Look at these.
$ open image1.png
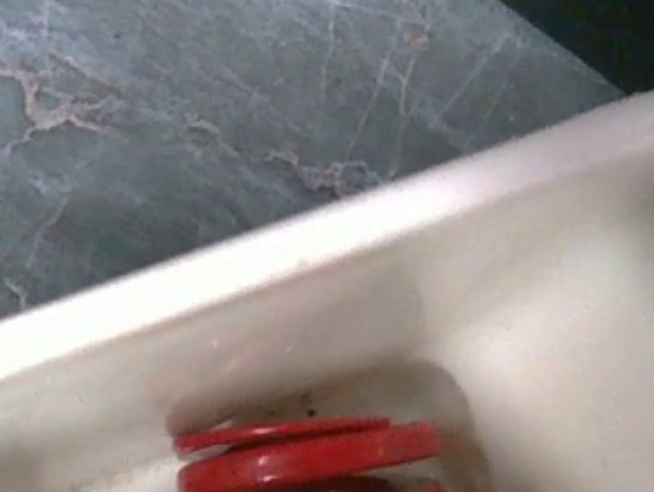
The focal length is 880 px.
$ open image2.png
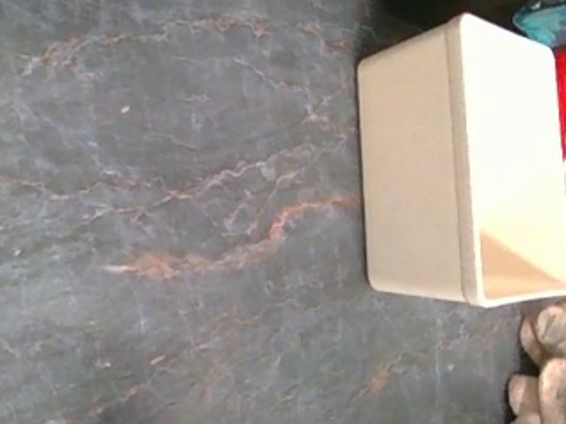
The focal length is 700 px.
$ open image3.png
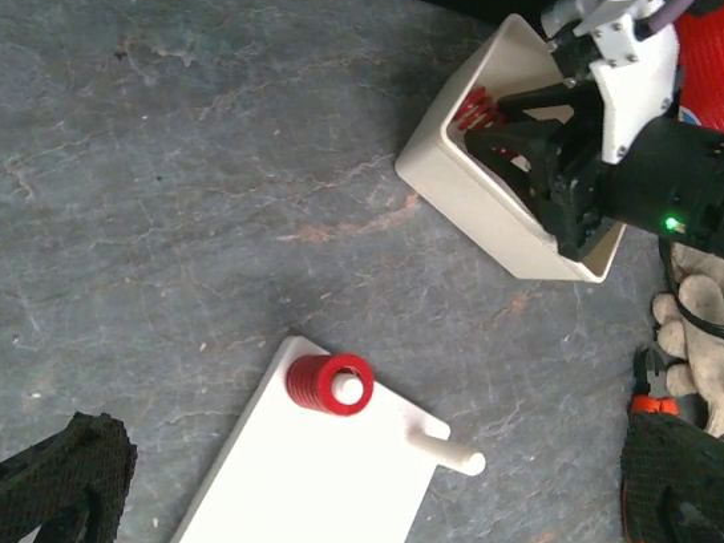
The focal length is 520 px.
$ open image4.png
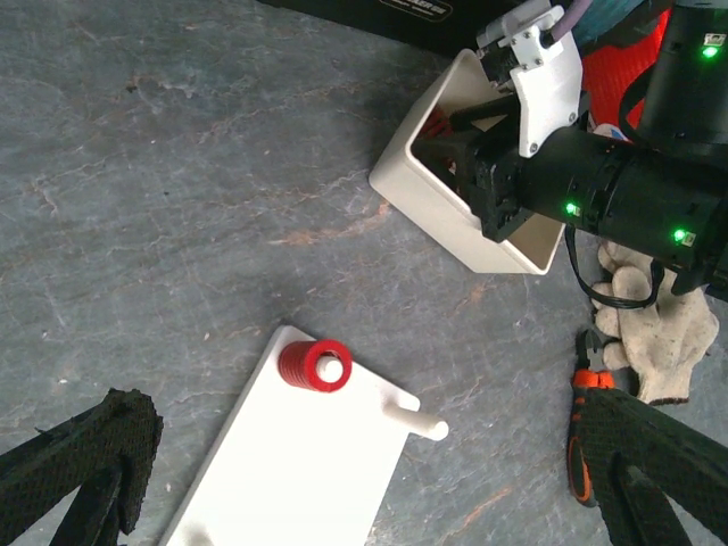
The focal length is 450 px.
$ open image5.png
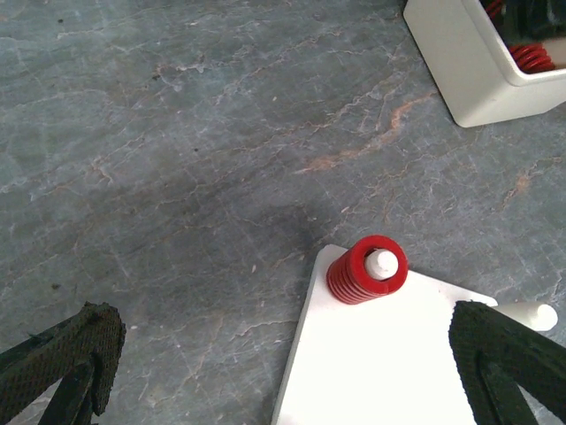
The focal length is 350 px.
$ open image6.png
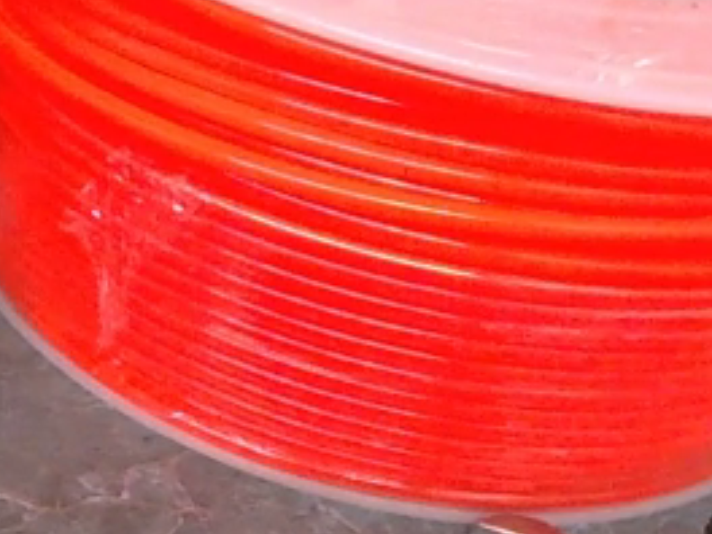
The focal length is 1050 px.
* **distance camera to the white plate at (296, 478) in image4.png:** 0.284 meters
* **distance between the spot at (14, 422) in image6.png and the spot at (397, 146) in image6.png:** 0.123 meters
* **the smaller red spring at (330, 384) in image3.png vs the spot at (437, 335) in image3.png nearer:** The smaller red spring at (330, 384) in image3.png
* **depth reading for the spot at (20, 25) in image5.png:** 0.270 meters
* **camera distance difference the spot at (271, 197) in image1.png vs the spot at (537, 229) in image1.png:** 0.060 meters
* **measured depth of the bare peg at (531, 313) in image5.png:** 0.166 meters
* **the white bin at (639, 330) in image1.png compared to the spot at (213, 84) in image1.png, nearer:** The white bin at (639, 330) in image1.png
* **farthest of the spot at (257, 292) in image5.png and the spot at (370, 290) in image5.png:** The spot at (257, 292) in image5.png
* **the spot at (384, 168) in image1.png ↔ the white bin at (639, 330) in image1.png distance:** 0.061 meters
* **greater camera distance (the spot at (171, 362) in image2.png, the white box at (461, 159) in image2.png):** The white box at (461, 159) in image2.png
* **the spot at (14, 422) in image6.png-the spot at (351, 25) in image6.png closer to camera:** The spot at (351, 25) in image6.png
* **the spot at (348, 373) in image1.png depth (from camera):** 0.110 meters
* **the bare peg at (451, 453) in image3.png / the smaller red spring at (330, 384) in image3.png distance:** 0.088 meters
